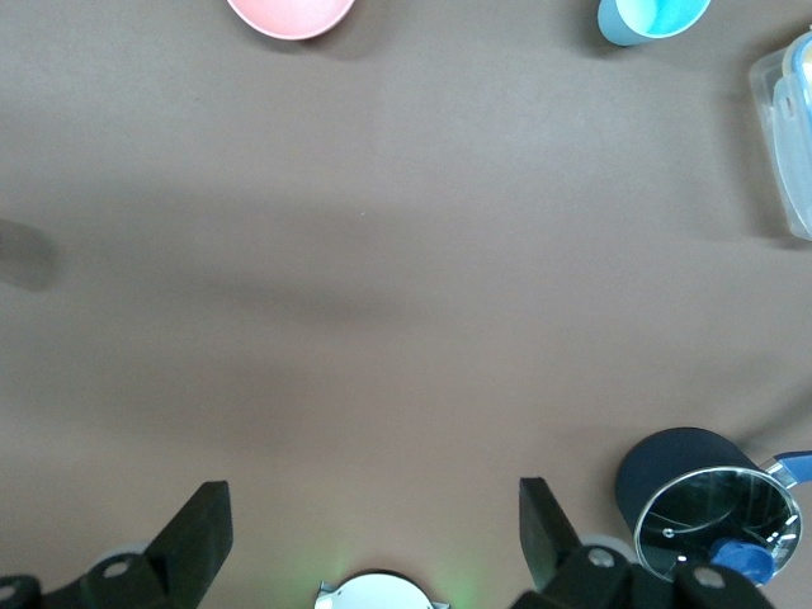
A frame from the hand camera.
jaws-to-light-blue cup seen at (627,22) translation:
201 millimetres right, then 273 millimetres up, then 285 millimetres forward.
